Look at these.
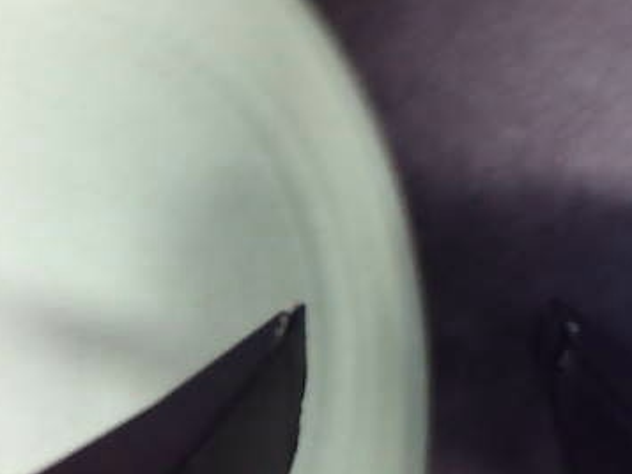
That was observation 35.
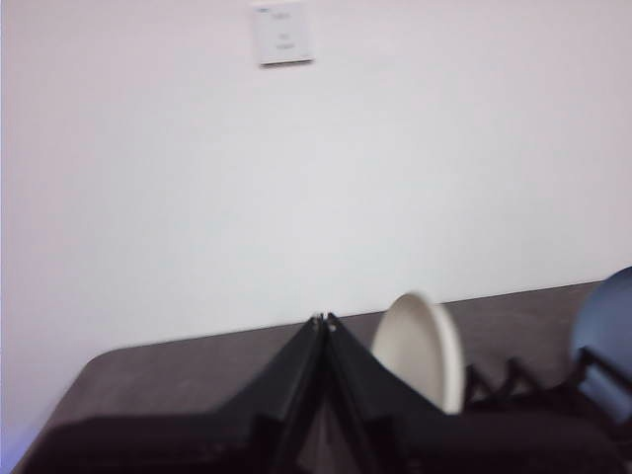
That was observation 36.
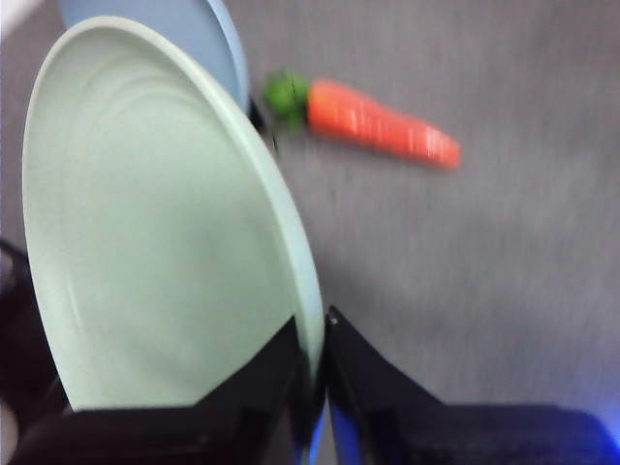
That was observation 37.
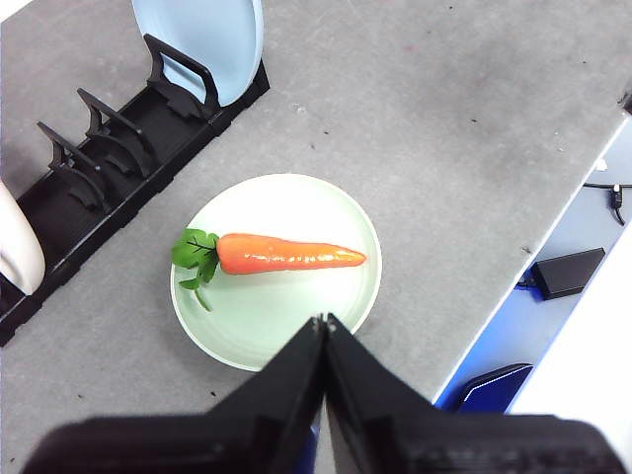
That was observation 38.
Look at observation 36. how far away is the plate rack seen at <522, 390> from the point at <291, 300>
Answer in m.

approx. 0.416 m

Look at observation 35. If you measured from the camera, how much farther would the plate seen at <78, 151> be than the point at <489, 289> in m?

approx. 0.036 m

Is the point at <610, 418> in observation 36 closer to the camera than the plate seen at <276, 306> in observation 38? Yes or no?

no

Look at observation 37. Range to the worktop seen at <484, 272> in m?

approx. 0.333 m

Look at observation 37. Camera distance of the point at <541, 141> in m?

approx. 0.363 m

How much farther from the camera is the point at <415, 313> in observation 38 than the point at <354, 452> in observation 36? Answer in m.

0.334 m

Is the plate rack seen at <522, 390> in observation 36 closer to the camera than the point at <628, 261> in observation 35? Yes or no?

no

